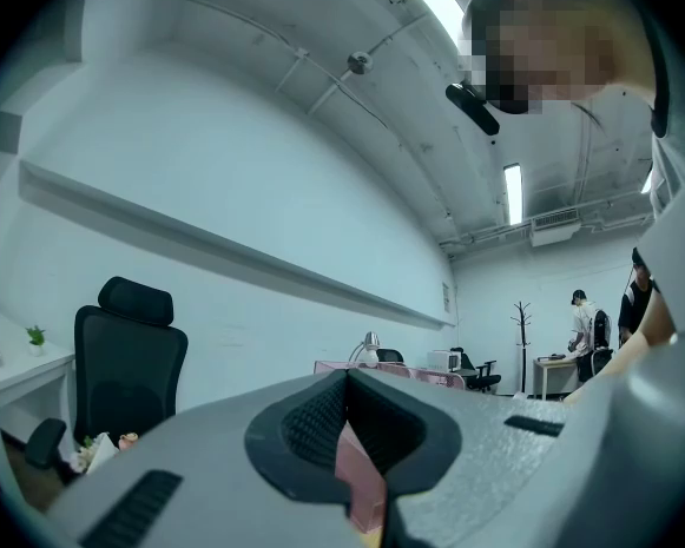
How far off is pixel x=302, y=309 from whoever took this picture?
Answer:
122.1 cm or so.
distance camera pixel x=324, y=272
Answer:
The camera is 123.5 cm from pixel x=324, y=272.
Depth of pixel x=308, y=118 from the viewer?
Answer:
146.0 cm.
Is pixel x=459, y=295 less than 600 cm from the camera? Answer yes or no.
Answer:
Yes
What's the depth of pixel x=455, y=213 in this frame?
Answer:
About 292.4 cm from the camera.
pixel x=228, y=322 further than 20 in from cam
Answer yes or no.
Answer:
Yes
